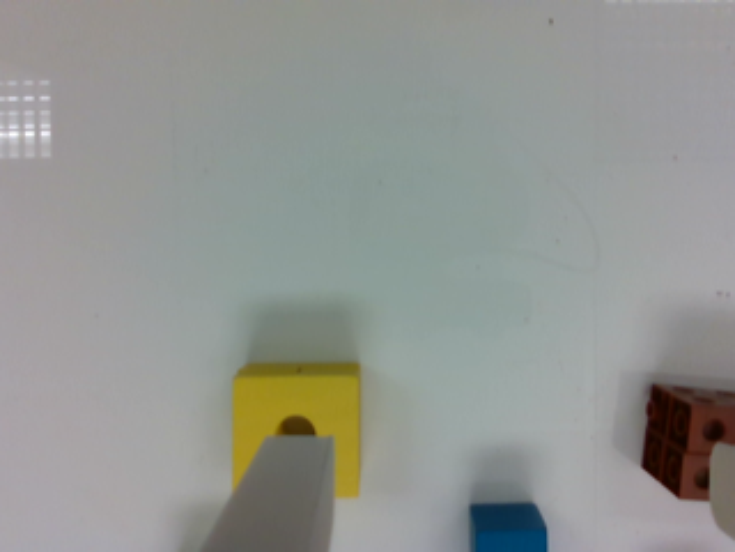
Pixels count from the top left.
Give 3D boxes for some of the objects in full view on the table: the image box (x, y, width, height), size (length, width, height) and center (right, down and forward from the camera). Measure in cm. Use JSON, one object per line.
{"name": "brown cube block", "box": [662, 444, 48, 57], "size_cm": [1.7, 1.2, 3.7], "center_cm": [12.5, 7.6, 29.0]}

